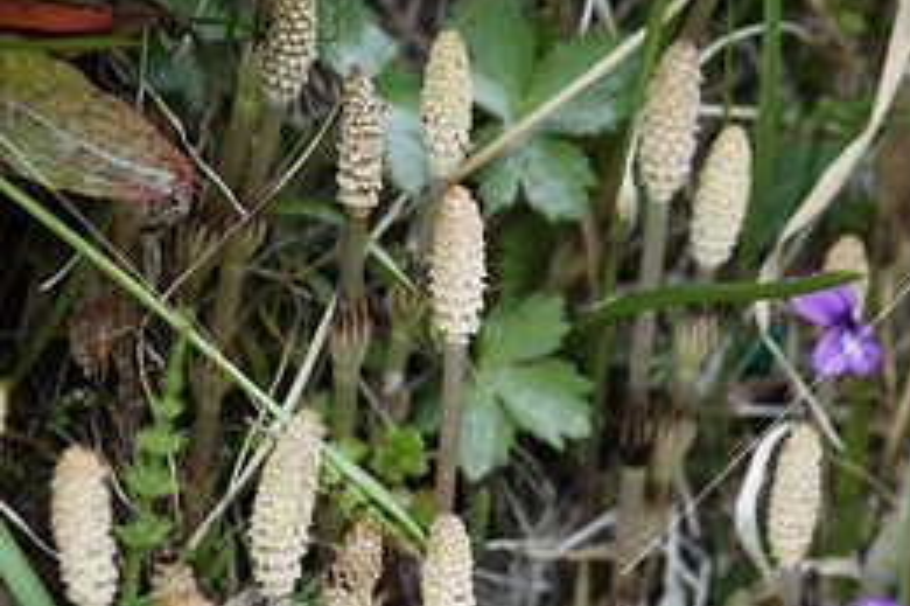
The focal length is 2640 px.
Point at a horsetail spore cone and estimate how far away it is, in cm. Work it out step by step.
Pixel: (285, 506)
Endpoints: (267, 597), (306, 411)
Size in the image = sqrt((306 - 267)**2 + (597 - 411)**2) = 190 px
Physical size ~ 3.0 cm
Distance from the camera = focal length * physical size / size in the image = 2640 * 3.0 / 190 = 41.7 cm
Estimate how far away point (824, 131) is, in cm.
57.7
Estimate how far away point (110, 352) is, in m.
0.486
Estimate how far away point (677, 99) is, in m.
0.473
